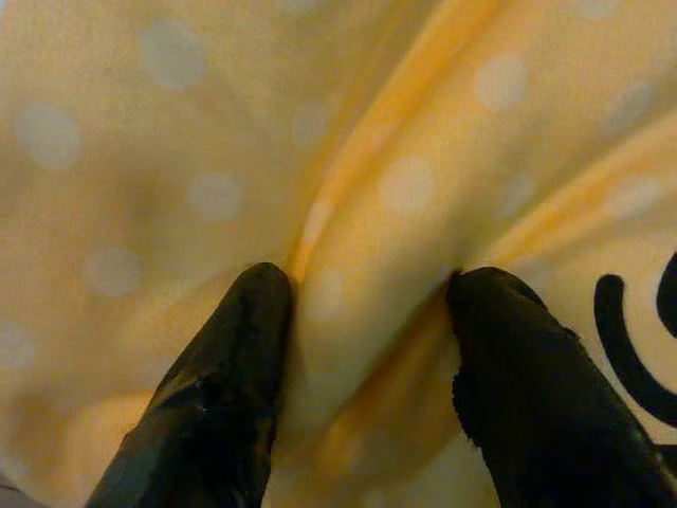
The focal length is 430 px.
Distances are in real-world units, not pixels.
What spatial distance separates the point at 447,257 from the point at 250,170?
45 millimetres

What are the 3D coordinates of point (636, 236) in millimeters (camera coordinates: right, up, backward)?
(67, 3, -97)

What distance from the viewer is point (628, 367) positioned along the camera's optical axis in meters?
0.102

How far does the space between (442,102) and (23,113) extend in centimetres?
7.5

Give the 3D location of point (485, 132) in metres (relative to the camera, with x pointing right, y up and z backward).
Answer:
(0.027, 0.022, -0.079)

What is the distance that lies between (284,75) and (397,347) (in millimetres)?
60

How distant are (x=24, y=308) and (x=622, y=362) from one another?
5.24 inches

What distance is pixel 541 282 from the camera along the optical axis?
0.321 ft

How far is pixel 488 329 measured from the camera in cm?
8.0

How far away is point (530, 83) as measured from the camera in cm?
7.9

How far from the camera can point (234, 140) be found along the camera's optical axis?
8.5 centimetres

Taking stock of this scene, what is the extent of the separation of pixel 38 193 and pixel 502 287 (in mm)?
92

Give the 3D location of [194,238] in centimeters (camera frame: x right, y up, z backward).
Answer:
(-3.1, 0.2, -9.1)

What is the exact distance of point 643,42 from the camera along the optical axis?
8.0 centimetres

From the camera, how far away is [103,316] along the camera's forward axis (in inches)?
3.55

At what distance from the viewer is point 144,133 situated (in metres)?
0.079

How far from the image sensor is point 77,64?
7.4 cm

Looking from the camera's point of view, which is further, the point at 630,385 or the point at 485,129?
the point at 630,385

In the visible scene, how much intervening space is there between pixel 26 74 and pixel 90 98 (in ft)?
0.033
